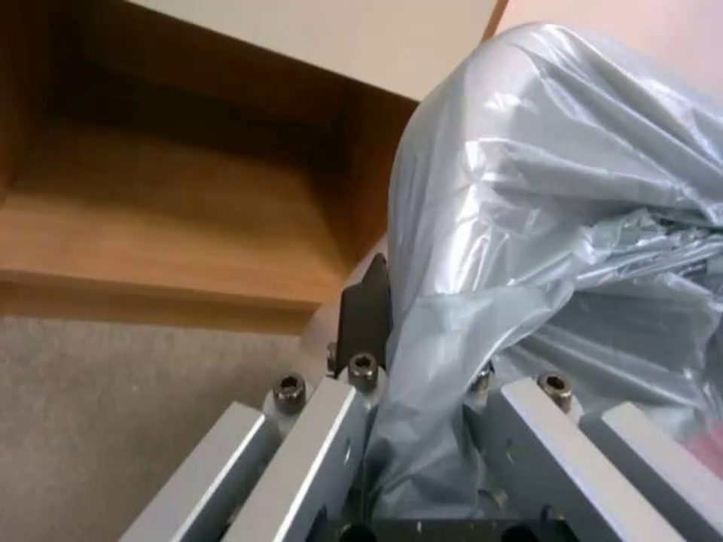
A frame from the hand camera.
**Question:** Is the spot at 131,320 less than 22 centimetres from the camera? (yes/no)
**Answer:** No.

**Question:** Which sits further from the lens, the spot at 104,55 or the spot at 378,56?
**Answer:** The spot at 104,55 is the farther one.

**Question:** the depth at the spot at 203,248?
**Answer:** Close to 42.2 centimetres.

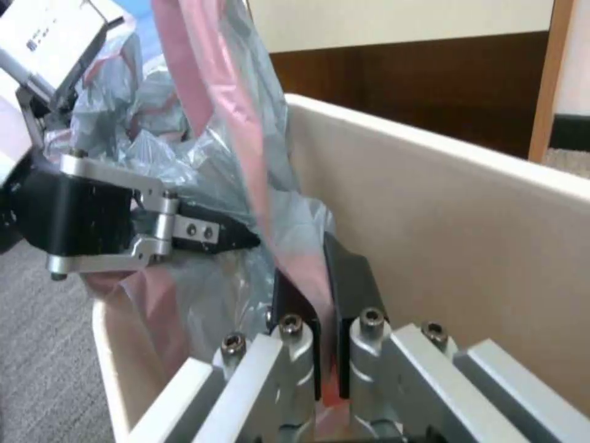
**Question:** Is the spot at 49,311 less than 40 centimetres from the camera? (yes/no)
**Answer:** No.

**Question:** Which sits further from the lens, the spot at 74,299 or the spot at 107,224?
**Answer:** The spot at 74,299 is the farther one.

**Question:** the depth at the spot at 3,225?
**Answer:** Close to 12.7 centimetres.

